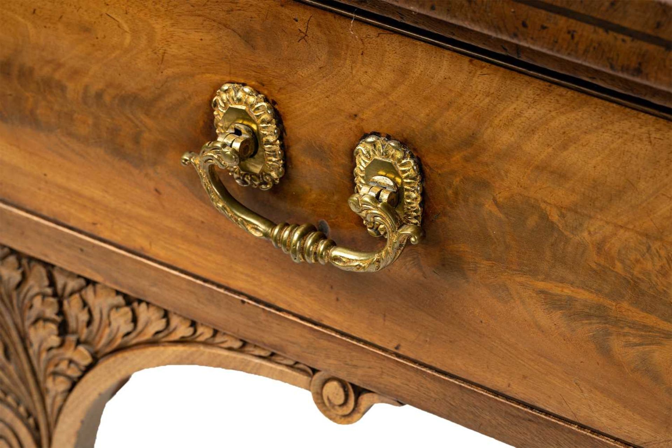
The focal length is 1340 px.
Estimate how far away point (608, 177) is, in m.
0.58
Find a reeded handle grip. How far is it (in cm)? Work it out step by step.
Position in the image: (308, 237)
Opposite edges: (205, 144), (421, 231)
Size in pixels = √((421 - 205)² + (231 - 144)²) = 233 px
Physical size ≈ 11.0 cm
Depth = focal length × physical size / size in pixels = 1340 × 11.0 / 233 = 63.3 cm
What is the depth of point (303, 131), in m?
0.64
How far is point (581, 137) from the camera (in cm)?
57.3
